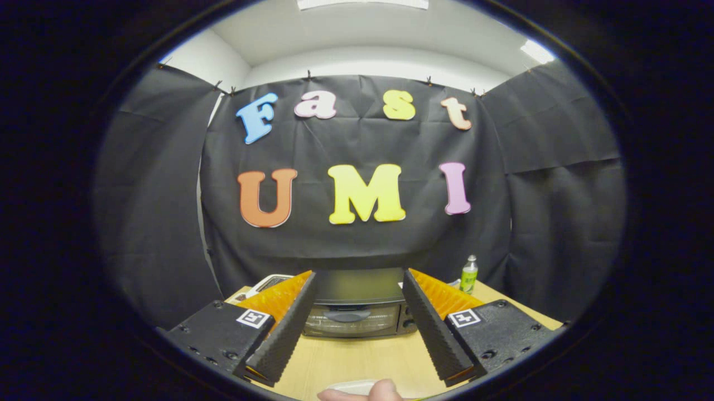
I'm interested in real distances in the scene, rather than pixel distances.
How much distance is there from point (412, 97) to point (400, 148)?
1.517 ft

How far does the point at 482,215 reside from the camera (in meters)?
0.858

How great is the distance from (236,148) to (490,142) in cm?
152.2

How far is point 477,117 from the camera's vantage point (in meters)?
0.905

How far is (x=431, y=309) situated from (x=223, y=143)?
3.610ft

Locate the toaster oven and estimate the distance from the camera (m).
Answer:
(357, 312), 0.345 m

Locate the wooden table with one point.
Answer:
(346, 362)

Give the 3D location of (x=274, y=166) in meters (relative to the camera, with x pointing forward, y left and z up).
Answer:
(0.775, 0.421, 0.201)

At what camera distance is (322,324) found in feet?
1.131

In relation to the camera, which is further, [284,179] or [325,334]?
[284,179]

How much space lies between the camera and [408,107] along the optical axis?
34.97 inches

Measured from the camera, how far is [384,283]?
472 mm

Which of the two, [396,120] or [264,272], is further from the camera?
[396,120]

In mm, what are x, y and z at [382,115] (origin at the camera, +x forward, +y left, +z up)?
(867, -113, 550)

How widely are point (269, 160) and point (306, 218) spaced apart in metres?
0.378

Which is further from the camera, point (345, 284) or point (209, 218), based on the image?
point (209, 218)

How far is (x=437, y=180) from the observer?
85.6cm

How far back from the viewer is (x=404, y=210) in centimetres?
82.9

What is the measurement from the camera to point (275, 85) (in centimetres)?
77.8
